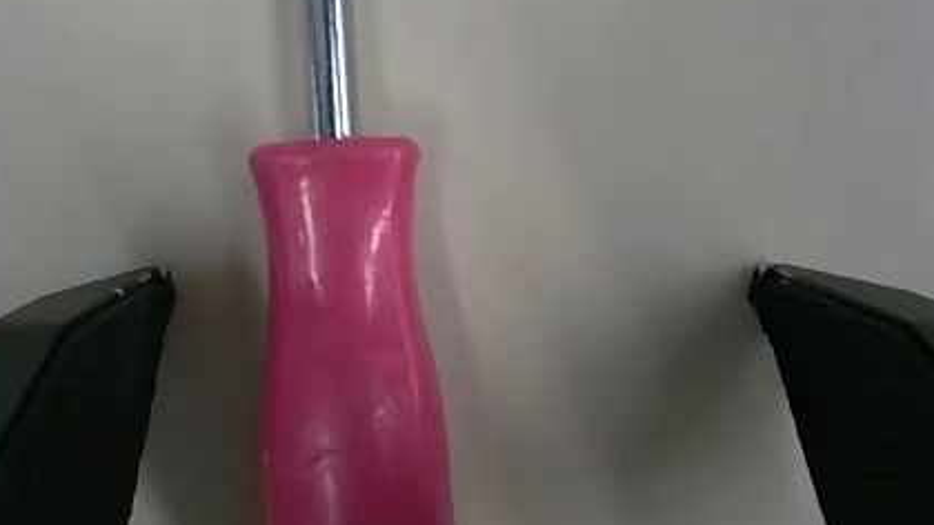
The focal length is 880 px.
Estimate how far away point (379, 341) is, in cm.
9.0
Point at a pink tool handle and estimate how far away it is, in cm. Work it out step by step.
Position in the image: (352, 417)
Endpoints: (265, 453), (445, 442)
Size in pixels = sqrt((445 - 265)^2 + (453 - 442)^2) = 180 px
Real size ≈ 1.9 cm
Distance from the camera = focal length * real size / size in pixels = 880 * 1.9 / 180 = 9.3 cm
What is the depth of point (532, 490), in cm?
10.6
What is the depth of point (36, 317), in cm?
7.8
